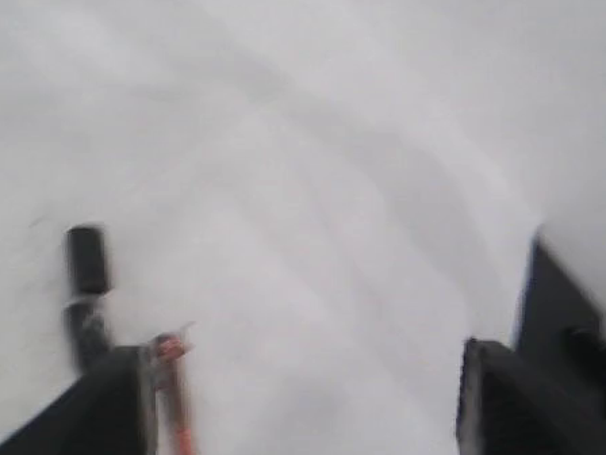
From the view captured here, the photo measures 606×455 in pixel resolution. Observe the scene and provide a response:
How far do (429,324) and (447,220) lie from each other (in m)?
0.13

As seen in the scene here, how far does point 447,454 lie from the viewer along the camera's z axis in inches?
19.67

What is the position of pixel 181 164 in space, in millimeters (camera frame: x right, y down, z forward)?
(-87, -45, 477)

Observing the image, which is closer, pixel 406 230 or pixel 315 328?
pixel 315 328

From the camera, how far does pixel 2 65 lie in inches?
15.99

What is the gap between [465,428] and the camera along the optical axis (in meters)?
0.12

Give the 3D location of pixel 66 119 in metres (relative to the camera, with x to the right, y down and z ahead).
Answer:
(-0.149, -0.068, 0.421)

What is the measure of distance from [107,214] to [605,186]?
1.613 feet

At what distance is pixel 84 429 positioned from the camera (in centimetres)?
8.8

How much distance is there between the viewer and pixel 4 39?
41.8cm

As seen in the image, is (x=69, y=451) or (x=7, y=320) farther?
(x=7, y=320)

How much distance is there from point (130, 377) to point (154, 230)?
331 millimetres

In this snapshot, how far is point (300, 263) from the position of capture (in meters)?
0.52

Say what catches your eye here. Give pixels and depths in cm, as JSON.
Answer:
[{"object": "white cloth", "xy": [338, 113], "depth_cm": 61.5}, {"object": "loose bolt", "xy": [179, 415], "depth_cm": 35.6}]

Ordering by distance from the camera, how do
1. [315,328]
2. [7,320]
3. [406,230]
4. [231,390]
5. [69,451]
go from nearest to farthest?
[69,451]
[7,320]
[231,390]
[315,328]
[406,230]

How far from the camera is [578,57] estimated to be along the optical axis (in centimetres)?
62.0

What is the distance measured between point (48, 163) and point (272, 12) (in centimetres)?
33.3

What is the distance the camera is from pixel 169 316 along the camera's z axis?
15.74 inches
